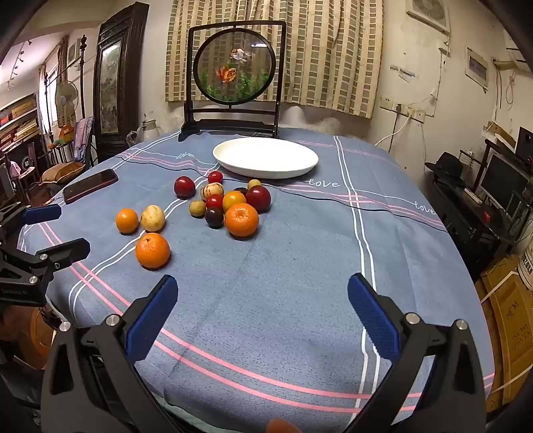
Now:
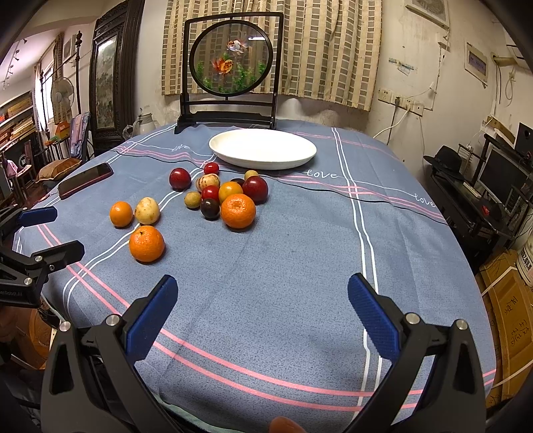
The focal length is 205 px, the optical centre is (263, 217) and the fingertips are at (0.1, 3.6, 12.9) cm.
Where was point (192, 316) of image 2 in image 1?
[197, 320]
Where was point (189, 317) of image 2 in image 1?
[194, 321]
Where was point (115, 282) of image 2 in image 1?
[122, 287]
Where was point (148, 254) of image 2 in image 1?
[155, 260]
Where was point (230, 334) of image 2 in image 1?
[234, 338]
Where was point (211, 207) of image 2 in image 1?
[216, 216]
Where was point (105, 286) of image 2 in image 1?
[112, 291]
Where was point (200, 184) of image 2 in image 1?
[204, 192]
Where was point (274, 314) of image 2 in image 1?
[276, 320]
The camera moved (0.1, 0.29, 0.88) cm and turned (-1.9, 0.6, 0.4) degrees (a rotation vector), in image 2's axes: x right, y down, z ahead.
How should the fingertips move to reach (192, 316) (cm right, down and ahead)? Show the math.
Match in image 1: (197, 320)
Lens distortion: too large to triangulate
Estimated depth ≈ 15.7 cm
Right of the camera ≈ -6.2 cm
Down from the camera ≈ 8.7 cm
From the fingertips = (right, down, depth) - fingertips = (-6.2, 8.7, 15.7) - (0.1, 3.6, 12.9) = (-6.3, 5.1, 2.8) cm
Between the fingers? no
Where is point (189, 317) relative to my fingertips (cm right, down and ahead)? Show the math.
Match in image 1: (194, 321)
Lens distortion: too large to triangulate
Estimated depth ≈ 15.5 cm
Right of the camera ≈ -6.5 cm
Down from the camera ≈ 8.7 cm
From the fingertips = (right, down, depth) - fingertips = (-6.5, 8.7, 15.5) - (0.1, 3.6, 12.9) = (-6.6, 5.1, 2.6) cm
Between the fingers? no
